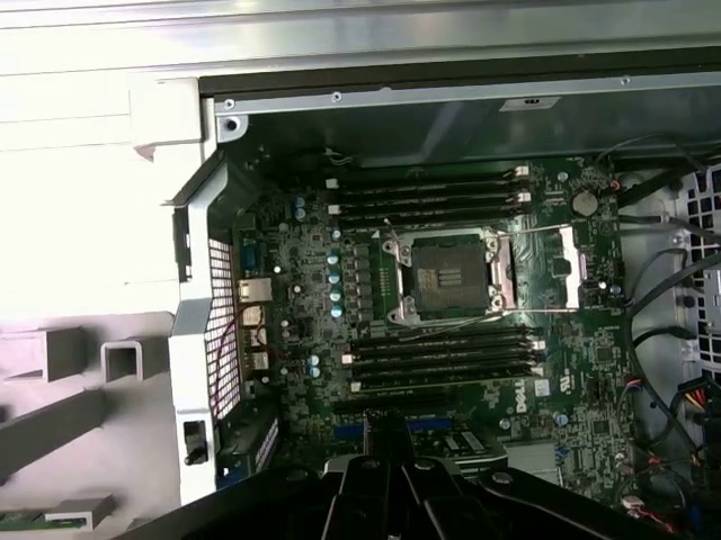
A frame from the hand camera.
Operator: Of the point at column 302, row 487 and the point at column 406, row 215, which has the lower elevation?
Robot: point at column 406, row 215
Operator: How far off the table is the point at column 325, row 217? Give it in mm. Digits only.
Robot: 20
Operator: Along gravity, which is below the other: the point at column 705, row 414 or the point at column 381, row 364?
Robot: point at column 381, row 364
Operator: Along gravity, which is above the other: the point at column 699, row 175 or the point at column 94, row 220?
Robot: point at column 699, row 175
